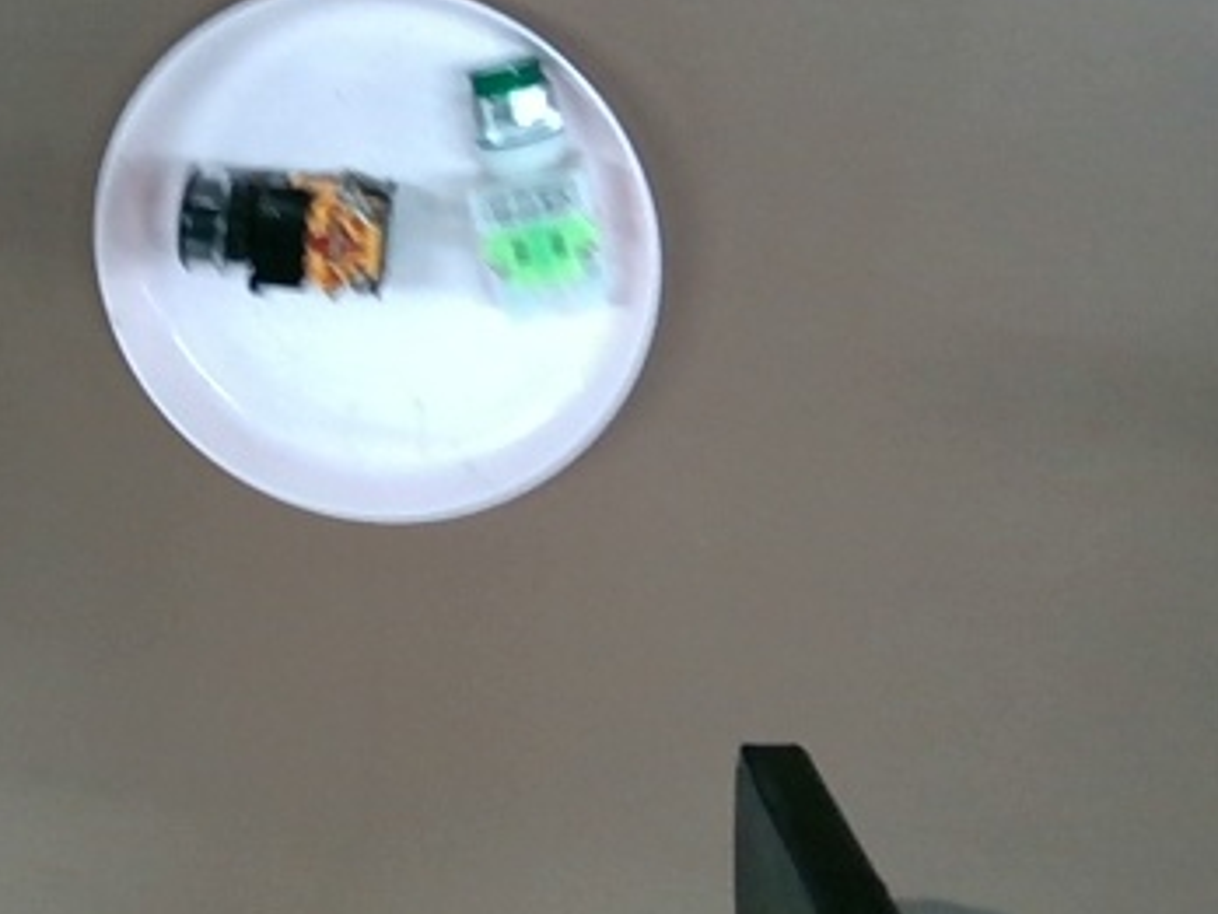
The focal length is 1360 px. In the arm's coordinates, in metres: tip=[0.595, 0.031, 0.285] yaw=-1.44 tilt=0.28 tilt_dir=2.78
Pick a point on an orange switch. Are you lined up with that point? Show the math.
Orange switch: at (292, 229)
Spot straight below the gripper: (510, 185)
Error right in the image ≈ -0.070 m
Error up in the image ≈ -0.016 m
Image right, in the arm's axes = (cos(yaw), sin(yaw)) = (cos(-1.44), sin(-1.44)) = (0.130, -0.991)
Image up, in the arm's axes = (-sin(yaw), cos(yaw)) = (0.991, 0.130)
Move = error right · image right + error up · image up = -0.070 · (0.130, -0.991) + (-0.016) · (0.991, 0.130) = (-0.025, 0.067) m
Target = tip + move = (0.595, 0.031) + (-0.025, 0.067) = (0.570, 0.098) m
Distance to move = √((-0.025)² + 0.067²) = 0.072 m
Lined up (within 0.02 m)? 0.072 ≥ 0.02, so no
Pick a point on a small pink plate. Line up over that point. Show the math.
Small pink plate: at (351, 464)
Spot straight below the gripper: (510, 185)
Error right in the image ≈ -0.059 m
Error up in the image ≈ -0.110 m
Image right, in the arm's axes = (cos(yaw), sin(yaw)) = (cos(-1.44), sin(-1.44)) = (0.130, -0.991)
Image up, in the arm's axes = (-sin(yaw), cos(yaw)) = (0.991, 0.130)
Move = error right · image right + error up · image up = -0.059 · (0.130, -0.991) + (-0.110) · (0.991, 0.130) = (-0.117, 0.044) m
Target = tip + move = (0.595, 0.031) + (-0.117, 0.044) = (0.478, 0.075) m
Distance to move = √((-0.117)² + 0.044²) = 0.125 m
Already lined up (within 0.02 m)? 0.125 ≥ 0.02, so no
